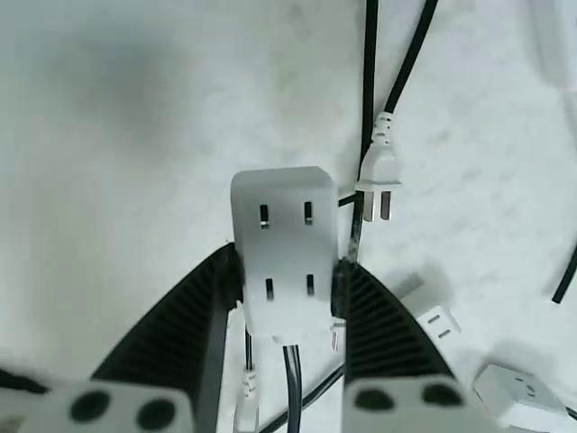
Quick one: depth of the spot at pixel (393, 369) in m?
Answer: 0.085
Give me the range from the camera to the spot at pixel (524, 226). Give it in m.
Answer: 0.249
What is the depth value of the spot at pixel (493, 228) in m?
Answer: 0.246
